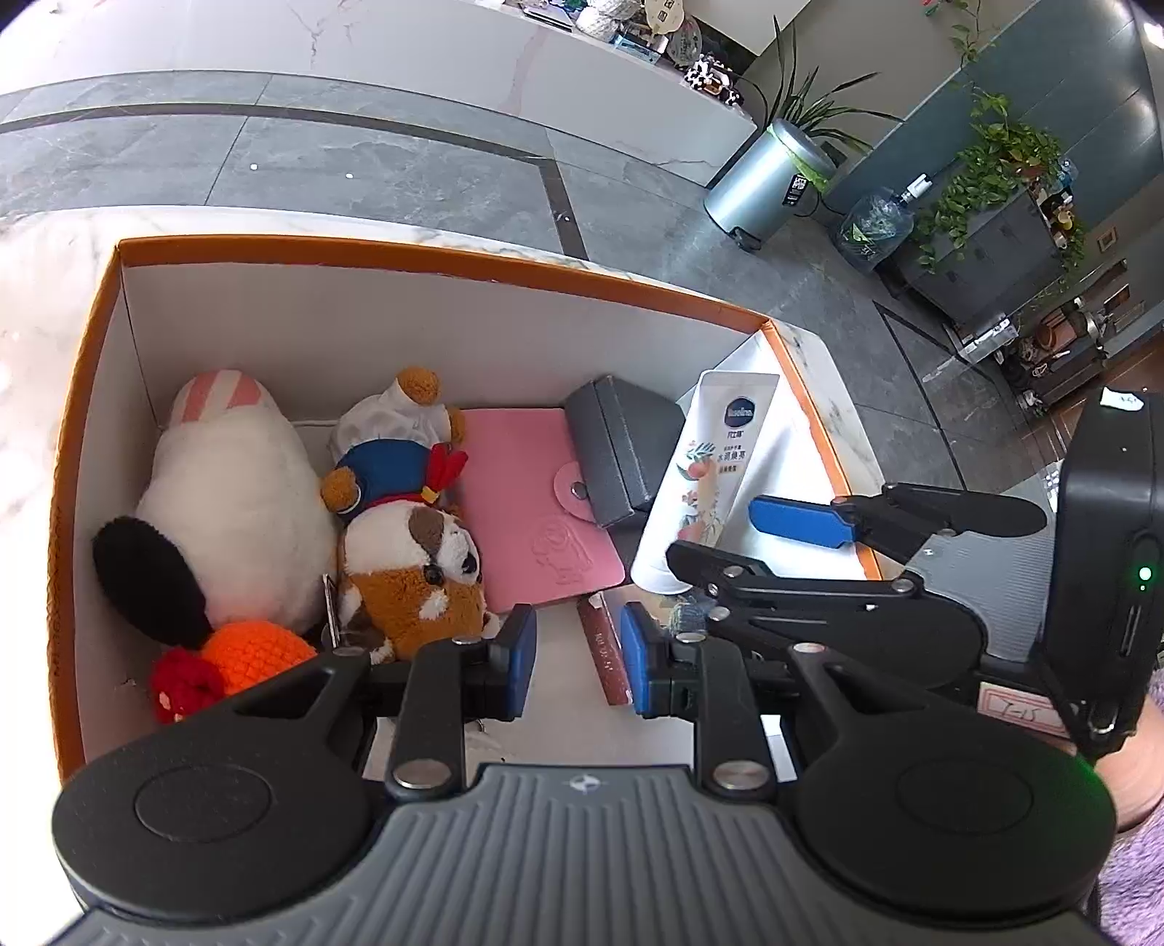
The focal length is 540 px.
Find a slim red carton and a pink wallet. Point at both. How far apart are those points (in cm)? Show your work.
Slim red carton: at (602, 648), depth ≈ 25.1 cm
Pink wallet: at (535, 499), depth ≈ 26.0 cm
Offset in the image plane ≈ 7.8 cm
Depth offset = 26.0 - 25.1 = 0.9 cm
Straight-line distance = √(offset in the image plane² + depth offset²) = √(7.8² + 0.9²) = 7.9 cm
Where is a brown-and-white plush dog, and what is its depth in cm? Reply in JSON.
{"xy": [408, 561], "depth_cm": 17.5}
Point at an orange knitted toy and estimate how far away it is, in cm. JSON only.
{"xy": [255, 656], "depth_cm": 12.0}
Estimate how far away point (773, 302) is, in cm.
148.4
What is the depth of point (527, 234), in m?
1.04
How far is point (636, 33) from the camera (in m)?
1.15
